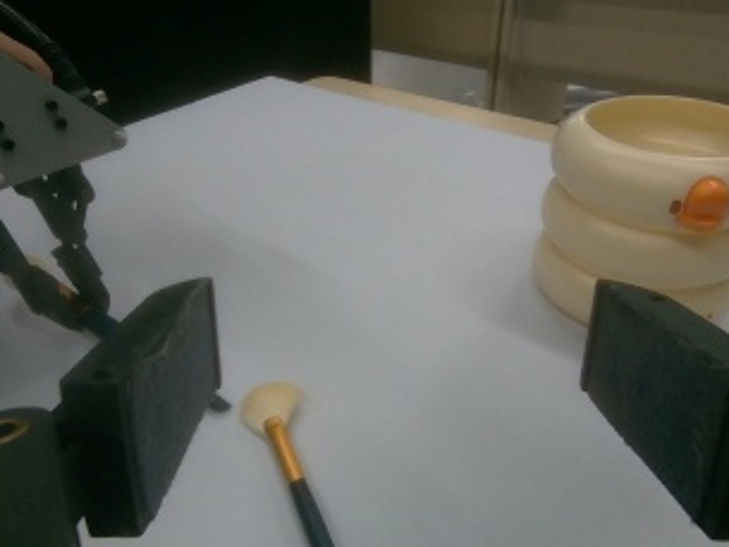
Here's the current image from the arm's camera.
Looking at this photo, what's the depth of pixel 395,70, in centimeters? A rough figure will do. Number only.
226

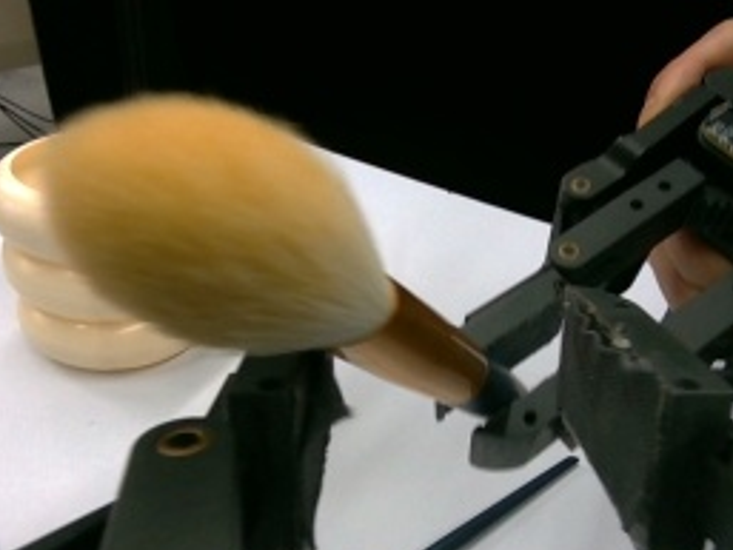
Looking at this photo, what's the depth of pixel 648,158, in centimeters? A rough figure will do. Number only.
17

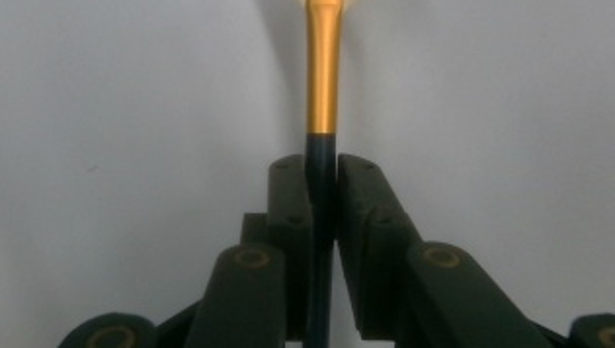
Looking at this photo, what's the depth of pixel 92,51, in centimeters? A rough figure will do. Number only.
12

